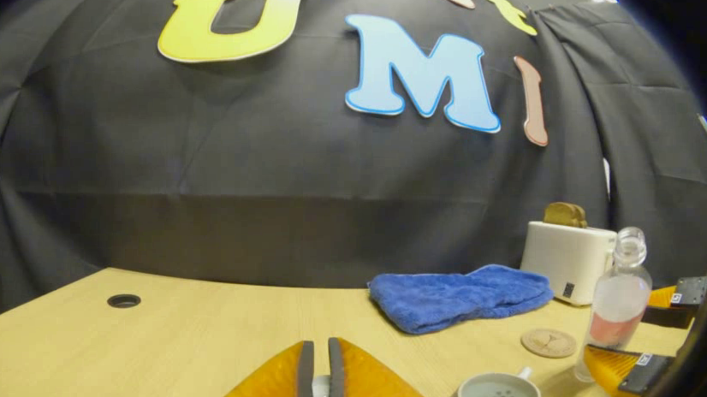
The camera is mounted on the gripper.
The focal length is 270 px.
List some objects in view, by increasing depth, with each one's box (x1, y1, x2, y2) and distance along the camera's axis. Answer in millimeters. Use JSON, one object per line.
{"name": "blue towel", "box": [368, 264, 553, 334], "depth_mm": 365}
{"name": "blue letter", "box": [345, 15, 500, 133], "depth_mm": 481}

